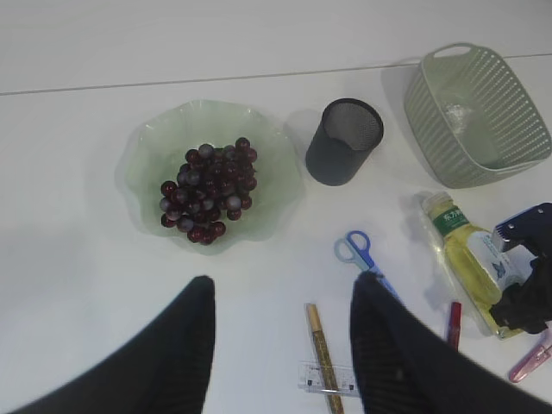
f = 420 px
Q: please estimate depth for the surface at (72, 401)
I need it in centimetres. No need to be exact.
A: I'd estimate 6 cm.
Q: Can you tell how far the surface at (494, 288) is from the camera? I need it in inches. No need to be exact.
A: About 21 in from the camera.
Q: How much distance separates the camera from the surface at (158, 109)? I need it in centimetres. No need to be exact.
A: Looks like 63 cm.
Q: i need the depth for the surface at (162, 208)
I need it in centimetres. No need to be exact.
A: Estimated at 49 cm.
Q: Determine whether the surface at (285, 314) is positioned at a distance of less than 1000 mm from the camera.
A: yep
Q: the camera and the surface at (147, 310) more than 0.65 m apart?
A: nope
